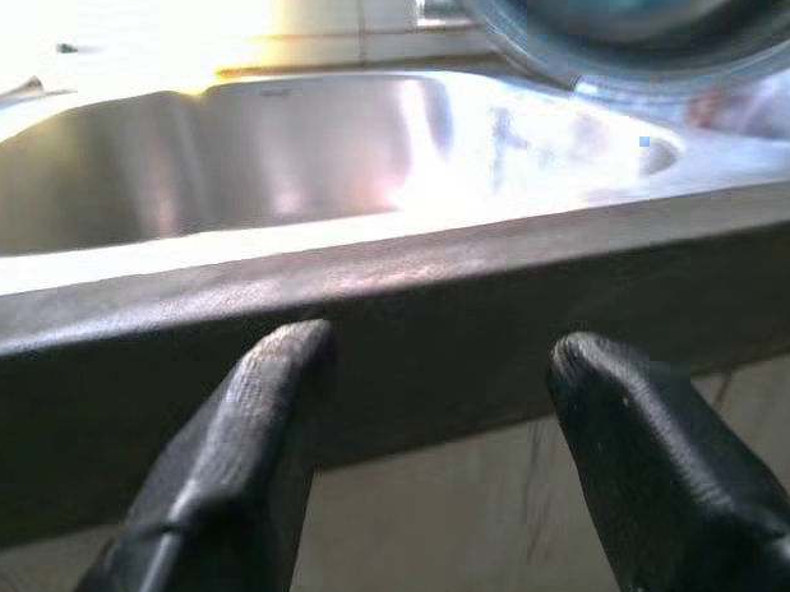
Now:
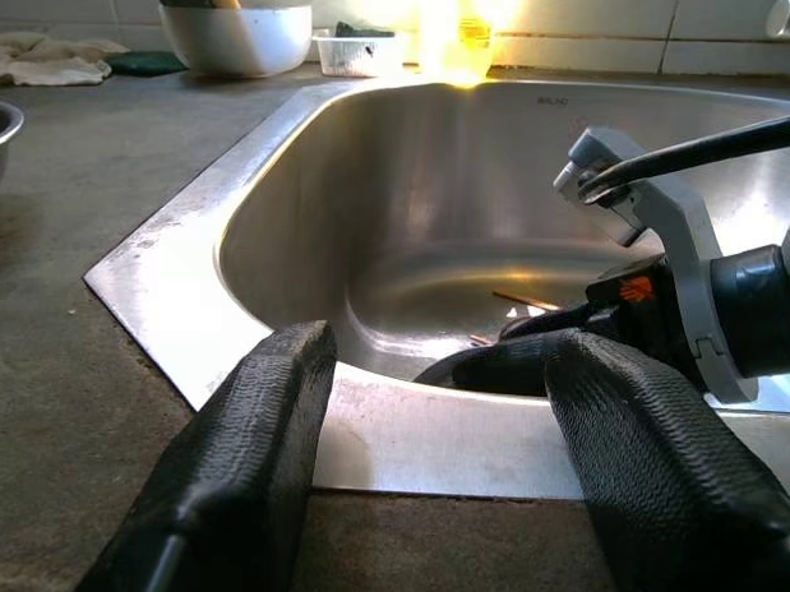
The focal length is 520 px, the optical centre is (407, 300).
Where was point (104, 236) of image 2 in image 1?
out of view
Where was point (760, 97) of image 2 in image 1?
[428, 73]
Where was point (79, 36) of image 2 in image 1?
out of view
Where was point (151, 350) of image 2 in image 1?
out of view
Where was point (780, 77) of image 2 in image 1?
[451, 57]
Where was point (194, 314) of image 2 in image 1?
out of view
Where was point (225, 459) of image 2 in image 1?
on the gripper
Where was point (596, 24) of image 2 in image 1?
[302, 27]
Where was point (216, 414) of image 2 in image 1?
on the gripper
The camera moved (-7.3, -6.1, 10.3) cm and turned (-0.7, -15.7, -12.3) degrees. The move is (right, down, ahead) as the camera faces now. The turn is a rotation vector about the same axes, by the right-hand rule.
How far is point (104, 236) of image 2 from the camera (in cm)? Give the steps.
Same point in image 1: out of view, so can't triangulate
Depth ≈ 17.8 cm
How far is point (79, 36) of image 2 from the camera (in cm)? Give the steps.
Same point in image 1: out of view, so can't triangulate
Depth ≈ 53.6 cm
